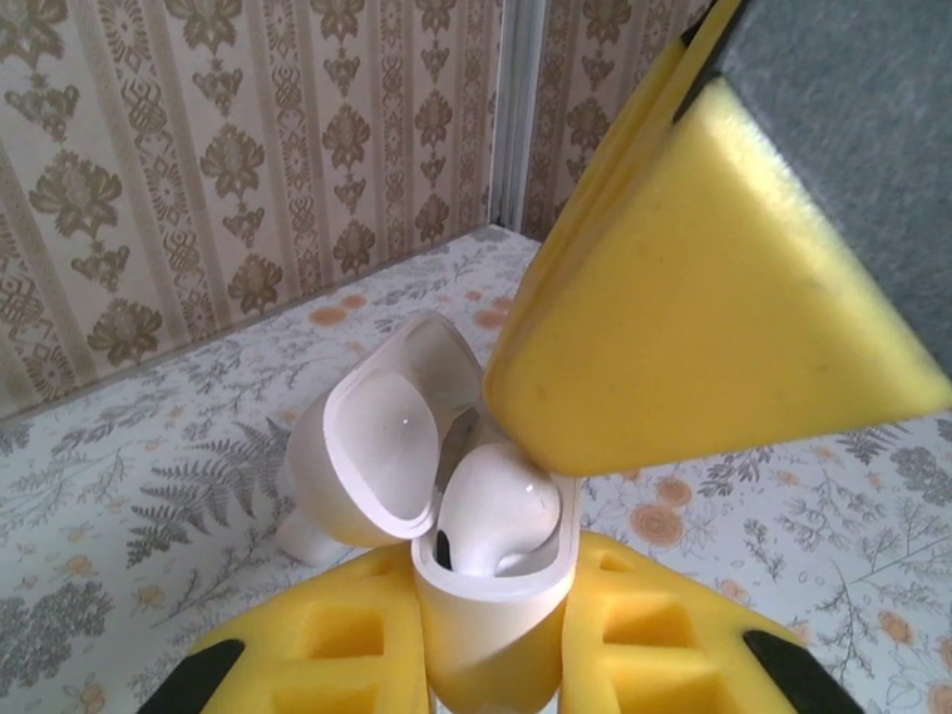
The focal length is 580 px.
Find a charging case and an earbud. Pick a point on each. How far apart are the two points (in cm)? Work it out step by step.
Charging case: at (362, 467), depth ≈ 7.0 cm
Earbud: at (500, 506), depth ≈ 6.9 cm
Gap in the image plane ≈ 1.7 cm
Depth gap = 7.0 − 6.9 = 0.1 cm
Straight-line distance = √(gap in the image plane² + depth gap²) = √(1.7² + 0.1²) = 1.7 cm
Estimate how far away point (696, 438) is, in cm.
5.8
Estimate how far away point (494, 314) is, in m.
0.672
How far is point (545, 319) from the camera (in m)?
0.060
